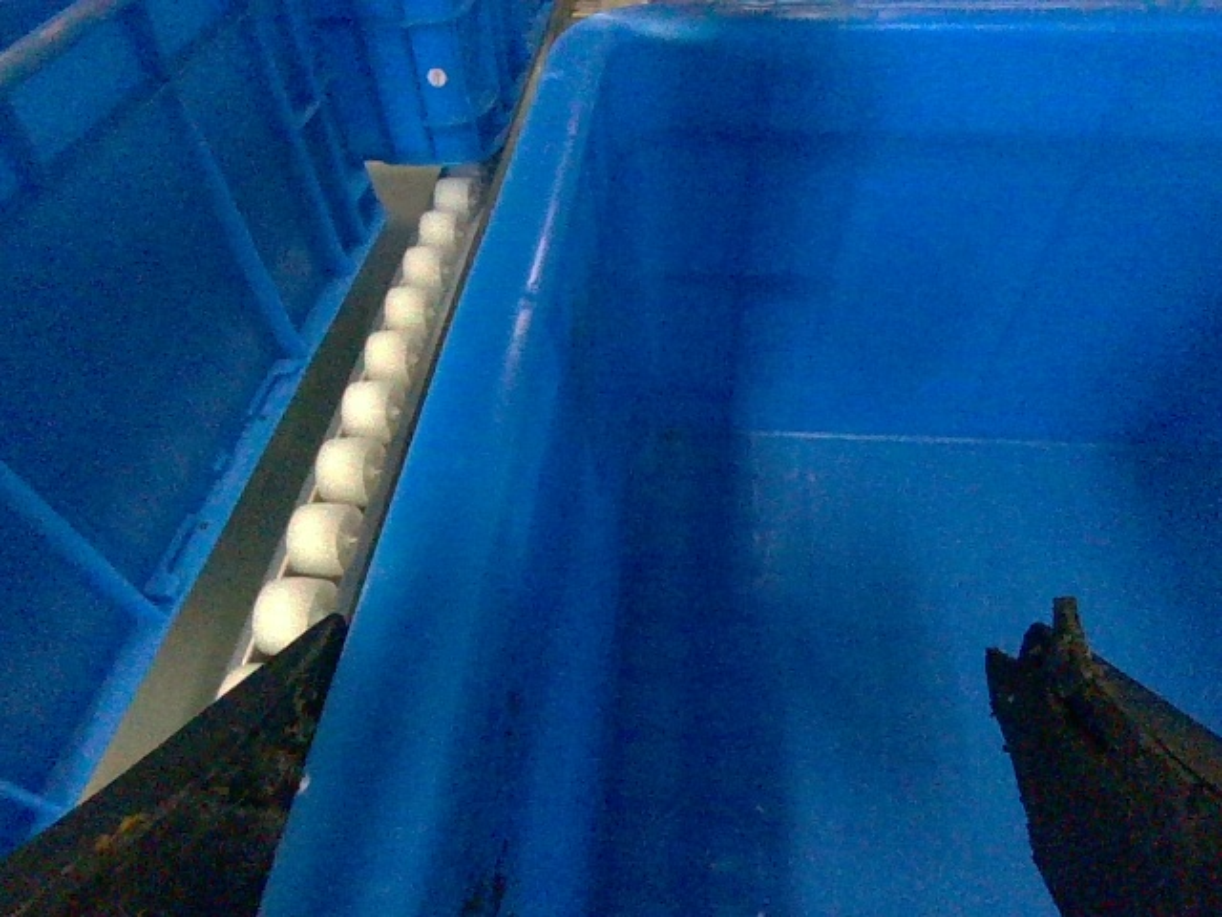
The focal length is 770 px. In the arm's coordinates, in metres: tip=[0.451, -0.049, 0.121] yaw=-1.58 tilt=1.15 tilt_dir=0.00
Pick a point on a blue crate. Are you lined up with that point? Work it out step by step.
Blue crate: at (193, 214)
Where the gripper would land if lowered vertically: (684, 858)
Gap right in the picture ~ -0.178 m
Gap up in the picture ~ 0.219 m
Picture right, in the arm's axes = (cos(yaw), sin(yaw)) = (cos(-1.58), sin(-1.58)) = (-0.009, -1.000)
Picture up, in the arm's axes = (-sin(yaw), cos(yaw)) = (1.000, -0.009)
Move = gap right * picture right + gap up * picture up = -0.178 * (-0.009, -1.000) + 0.219 * (1.000, -0.009) = (0.221, 0.176) m
Target = tip + move = (0.451, -0.049) + (0.221, 0.176) = (0.672, 0.127) m
Distance to move = sqrt(0.221**2 + 0.176**2) = 0.283 m
Lined up (within 0.02 m)? 0.283 >= 0.02, so no
